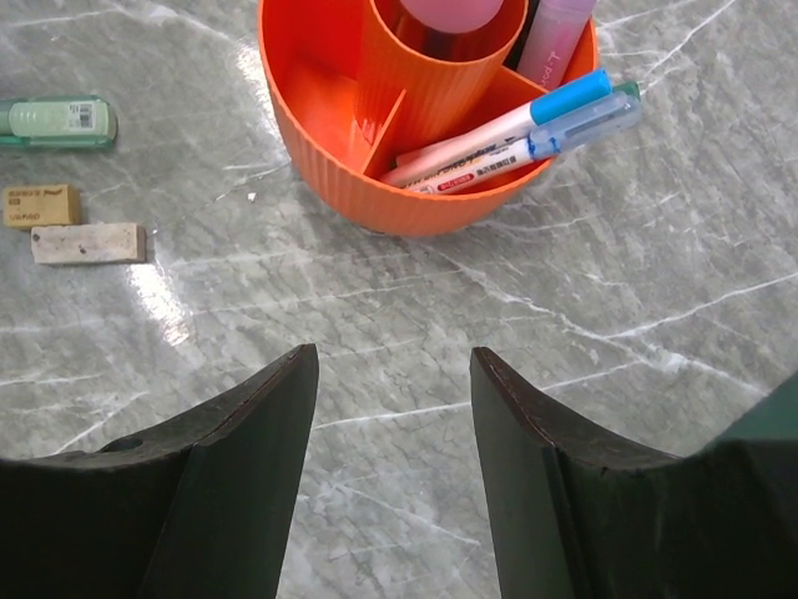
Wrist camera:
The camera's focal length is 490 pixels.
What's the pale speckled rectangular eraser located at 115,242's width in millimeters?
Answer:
about 21 millimetres
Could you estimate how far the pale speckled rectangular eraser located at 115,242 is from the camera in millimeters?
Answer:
about 265 millimetres
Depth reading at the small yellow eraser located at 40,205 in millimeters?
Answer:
about 261 millimetres
